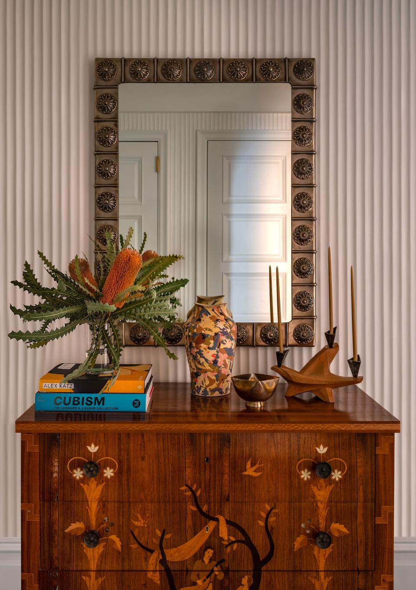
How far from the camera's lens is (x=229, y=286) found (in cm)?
165

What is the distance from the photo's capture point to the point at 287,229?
5.44 feet

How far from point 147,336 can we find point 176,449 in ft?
1.73

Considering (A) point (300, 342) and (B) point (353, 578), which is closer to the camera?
(B) point (353, 578)

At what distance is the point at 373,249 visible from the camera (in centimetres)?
169

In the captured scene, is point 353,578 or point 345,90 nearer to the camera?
point 353,578

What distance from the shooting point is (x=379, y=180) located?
5.54ft

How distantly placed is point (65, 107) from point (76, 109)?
4 cm

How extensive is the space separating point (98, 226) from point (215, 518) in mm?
1055

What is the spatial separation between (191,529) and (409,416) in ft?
3.12

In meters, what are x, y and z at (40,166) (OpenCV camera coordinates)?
(-0.63, -0.49, 1.69)

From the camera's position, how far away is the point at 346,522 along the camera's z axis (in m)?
1.23

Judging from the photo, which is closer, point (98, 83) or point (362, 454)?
point (362, 454)

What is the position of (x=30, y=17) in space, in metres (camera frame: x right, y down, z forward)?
(-0.66, -1.04, 1.67)

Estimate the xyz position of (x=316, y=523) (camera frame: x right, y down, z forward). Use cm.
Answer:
(30, 63, 124)

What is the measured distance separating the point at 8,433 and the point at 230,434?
95cm

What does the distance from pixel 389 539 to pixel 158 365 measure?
3.02 feet

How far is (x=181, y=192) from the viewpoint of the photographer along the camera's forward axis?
65.1 inches

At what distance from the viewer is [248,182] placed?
1652 mm

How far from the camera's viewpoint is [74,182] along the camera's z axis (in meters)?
1.68

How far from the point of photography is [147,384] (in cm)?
134
